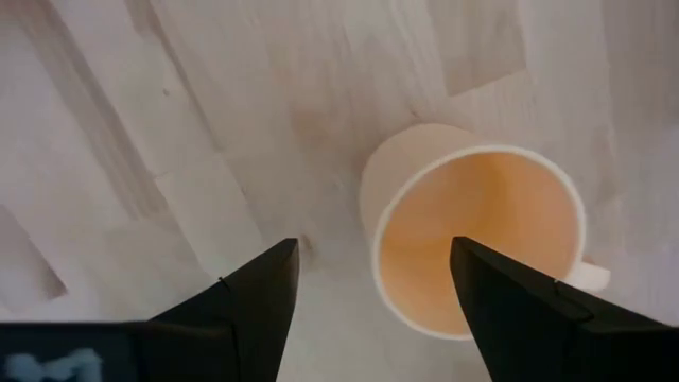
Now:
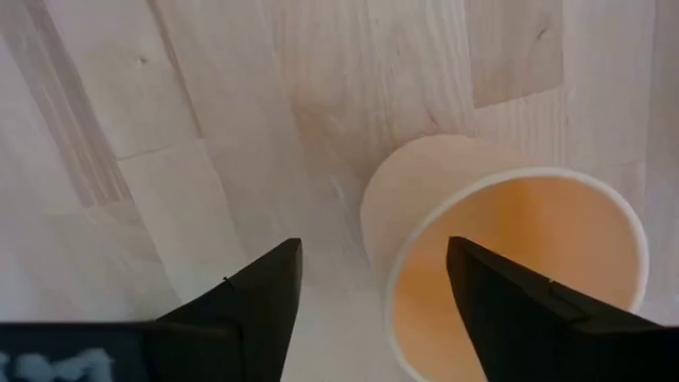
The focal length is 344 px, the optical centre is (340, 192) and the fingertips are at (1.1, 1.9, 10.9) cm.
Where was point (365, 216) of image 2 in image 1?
[363, 205]
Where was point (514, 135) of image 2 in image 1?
[487, 116]
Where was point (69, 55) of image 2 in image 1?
[108, 98]
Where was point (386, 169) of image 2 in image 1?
[374, 161]
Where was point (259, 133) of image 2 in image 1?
[266, 142]
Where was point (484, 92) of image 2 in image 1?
[455, 82]
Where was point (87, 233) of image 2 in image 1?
[136, 242]
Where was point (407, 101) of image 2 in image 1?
[389, 99]
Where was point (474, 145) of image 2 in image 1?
[445, 130]
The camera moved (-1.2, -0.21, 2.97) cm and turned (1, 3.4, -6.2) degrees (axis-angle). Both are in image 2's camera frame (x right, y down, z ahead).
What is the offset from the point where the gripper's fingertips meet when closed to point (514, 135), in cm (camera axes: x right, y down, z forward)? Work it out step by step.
Match in image 1: (487, 116)
Lens distortion: small
With the camera's turn undone = (487, 116) rotated by (-1, -3.4, 6.2) degrees = (470, 139)
Shift in x = 470 - 514 = -44 px
Pixels from centre = 470 - 340 = 130 px
Depth = (focal length × move right - pixels from centre × move ahead) / shift = (344 × (-1.2) - 130 × 2.97) / (-44) = (-412.8 - 386.1) / (-44) = -798.9 / (-44) = 18.2 cm
Right of the camera = (x - centre x) × depth / focal length = (514 - 340) × 18.2 / 344 = 9.2 cm
Down from the camera = (y - centre y) × depth / focal length = (135 - 192) × 18.2 / 344 = -3.0 cm
From the fingertips = (right, down, depth) - fingertips = (9.2, -3.0, 18.2) - (1.1, 1.9, 10.9) = (8.1, -4.9, 7.3) cm
Between the fingers? no
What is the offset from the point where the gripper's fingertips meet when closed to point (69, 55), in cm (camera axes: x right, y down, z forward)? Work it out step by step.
Match in image 1: (108, 98)
Lens distortion: small
With the camera's turn undone = (108, 98) rotated by (-1, -3.4, 6.2) degrees = (90, 74)
Shift in x = 90 - 69 = 21 px
Pixels from centre = 90 - 340 = -250 px
Depth = (focal length × move right - pixels from centre × move ahead) / shift = (344 × (-1.2) - (-250) × 2.97) / 21 = (-412.8 - (-742.5)) / 21 = 329.7 / 21 = 15.7 cm
Right of the camera ≈ -12.6 cm
Down from the camera ≈ -6.3 cm
From the fingertips = (right, down, depth) - fingertips = (-12.6, -6.3, 15.7) - (1.1, 1.9, 10.9) = (-13.7, -8.2, 4.8) cm
Between the fingers? no
